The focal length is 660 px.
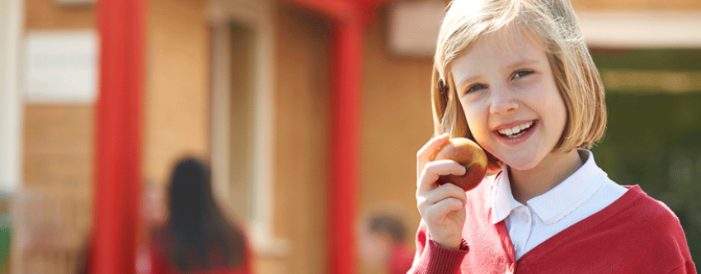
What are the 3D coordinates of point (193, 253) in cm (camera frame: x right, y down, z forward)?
(-79, 58, 332)

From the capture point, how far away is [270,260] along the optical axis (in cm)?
468

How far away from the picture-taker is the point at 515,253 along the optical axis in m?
1.19

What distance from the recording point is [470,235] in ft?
4.23

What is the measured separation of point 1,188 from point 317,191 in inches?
102

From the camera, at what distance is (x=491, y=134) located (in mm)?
1250

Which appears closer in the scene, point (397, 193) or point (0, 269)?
point (0, 269)

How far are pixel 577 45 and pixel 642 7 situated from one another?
501 centimetres

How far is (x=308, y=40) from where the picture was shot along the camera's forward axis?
480cm

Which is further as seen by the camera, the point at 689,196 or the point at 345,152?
the point at 689,196

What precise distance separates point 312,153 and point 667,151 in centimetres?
338

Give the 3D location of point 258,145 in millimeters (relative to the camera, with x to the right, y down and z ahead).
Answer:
(-662, 62, 4777)

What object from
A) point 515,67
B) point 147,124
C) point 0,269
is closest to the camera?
point 515,67

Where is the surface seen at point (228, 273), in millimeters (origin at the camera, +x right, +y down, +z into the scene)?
(-638, 711, 3461)

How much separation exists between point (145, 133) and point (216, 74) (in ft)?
3.54

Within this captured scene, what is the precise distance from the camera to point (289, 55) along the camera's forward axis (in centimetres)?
488

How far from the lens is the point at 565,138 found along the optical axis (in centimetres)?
123

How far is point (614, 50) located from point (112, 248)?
4.53m

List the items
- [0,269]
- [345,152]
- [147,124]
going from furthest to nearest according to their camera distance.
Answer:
[345,152] > [147,124] > [0,269]

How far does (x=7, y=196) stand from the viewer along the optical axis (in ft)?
8.81

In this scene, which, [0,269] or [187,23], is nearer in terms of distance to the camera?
[0,269]

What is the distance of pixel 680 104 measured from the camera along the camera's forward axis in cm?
604

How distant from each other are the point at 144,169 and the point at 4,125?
0.66m
